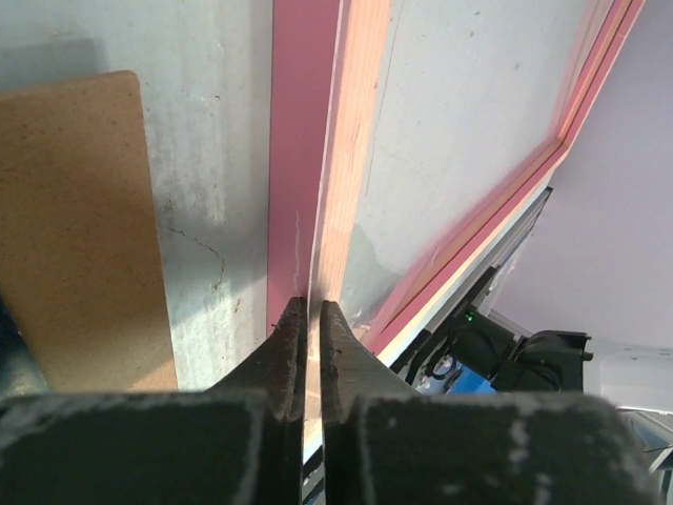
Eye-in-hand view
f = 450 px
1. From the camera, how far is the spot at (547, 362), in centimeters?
The depth is 47.0 cm.
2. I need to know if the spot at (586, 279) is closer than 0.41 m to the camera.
no
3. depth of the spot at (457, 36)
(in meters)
Looks like 0.180 m.
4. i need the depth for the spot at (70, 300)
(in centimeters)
8.6 cm from the camera.
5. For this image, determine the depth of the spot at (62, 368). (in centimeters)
About 9.3 cm.
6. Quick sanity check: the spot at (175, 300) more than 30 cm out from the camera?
no
